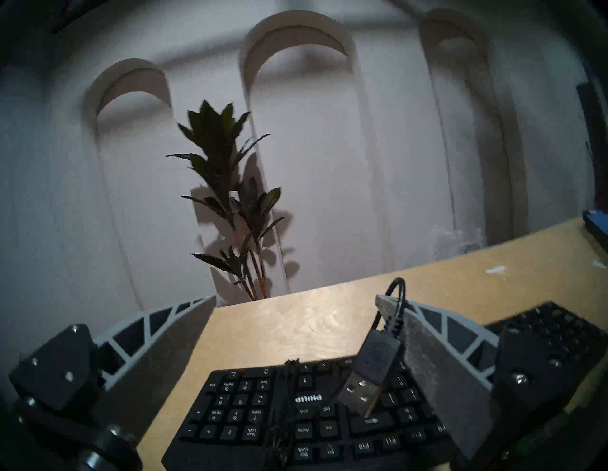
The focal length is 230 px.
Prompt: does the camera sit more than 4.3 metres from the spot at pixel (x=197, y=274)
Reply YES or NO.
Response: NO

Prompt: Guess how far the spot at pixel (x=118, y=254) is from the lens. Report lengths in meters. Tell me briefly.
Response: Approximately 1.73 metres.

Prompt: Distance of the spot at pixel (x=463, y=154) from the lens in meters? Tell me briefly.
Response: About 1.71 metres from the camera.

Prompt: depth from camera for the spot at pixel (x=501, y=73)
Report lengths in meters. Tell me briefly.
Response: Around 1.46 metres.

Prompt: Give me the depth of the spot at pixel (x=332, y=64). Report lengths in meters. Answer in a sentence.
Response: The spot at pixel (x=332, y=64) sits about 1.58 metres away.

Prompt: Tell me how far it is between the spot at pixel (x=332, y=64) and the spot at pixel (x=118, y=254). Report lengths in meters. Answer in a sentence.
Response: My estimate is 2.24 metres.

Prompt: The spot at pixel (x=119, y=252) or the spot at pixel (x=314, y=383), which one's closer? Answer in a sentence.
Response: That's the spot at pixel (x=314, y=383).

